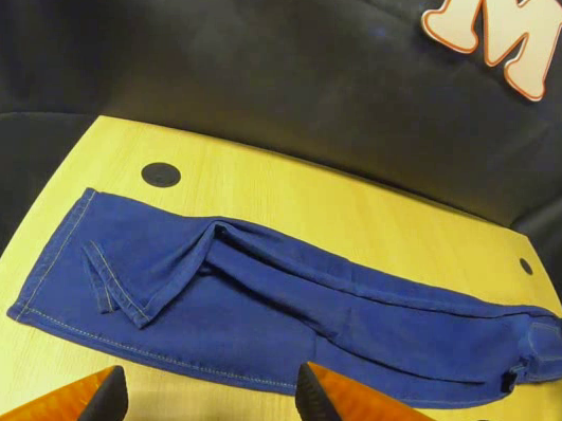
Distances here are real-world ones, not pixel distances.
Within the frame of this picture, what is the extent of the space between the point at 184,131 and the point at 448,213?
1.752 feet

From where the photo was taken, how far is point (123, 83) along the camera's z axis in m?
0.443

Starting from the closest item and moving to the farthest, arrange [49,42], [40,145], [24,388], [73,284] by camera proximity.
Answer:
[24,388], [73,284], [49,42], [40,145]

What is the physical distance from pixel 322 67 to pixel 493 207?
51.1 centimetres

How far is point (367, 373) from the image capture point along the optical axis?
31.8 centimetres

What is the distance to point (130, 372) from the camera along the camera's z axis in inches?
9.47

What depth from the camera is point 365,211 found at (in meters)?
0.539

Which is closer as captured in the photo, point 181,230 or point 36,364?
point 36,364

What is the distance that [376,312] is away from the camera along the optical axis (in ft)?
1.208

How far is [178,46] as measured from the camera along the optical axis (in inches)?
15.78

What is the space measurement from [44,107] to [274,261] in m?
0.482

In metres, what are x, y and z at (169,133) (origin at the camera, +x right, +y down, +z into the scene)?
(-0.180, -0.149, 0.531)

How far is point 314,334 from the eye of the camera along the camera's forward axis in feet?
1.092

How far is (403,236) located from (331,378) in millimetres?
436

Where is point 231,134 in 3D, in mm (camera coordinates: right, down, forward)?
(-77, -141, 536)

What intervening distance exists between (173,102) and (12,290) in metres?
0.379

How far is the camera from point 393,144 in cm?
53.8

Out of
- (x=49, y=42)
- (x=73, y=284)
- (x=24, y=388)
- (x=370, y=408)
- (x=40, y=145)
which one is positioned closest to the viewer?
(x=370, y=408)

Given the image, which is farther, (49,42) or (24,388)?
(49,42)

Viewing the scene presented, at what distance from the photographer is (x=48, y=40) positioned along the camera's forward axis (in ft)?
1.164

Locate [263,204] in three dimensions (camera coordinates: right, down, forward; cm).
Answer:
(-2.5, -0.9, 47.2)

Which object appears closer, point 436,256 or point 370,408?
point 370,408

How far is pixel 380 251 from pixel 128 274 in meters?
0.343
